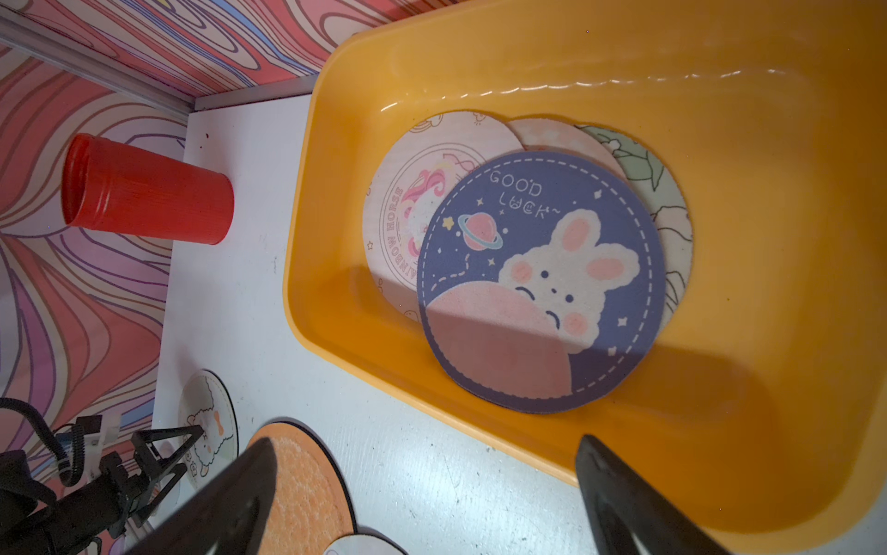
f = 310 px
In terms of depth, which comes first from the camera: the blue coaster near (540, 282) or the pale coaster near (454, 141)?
blue coaster
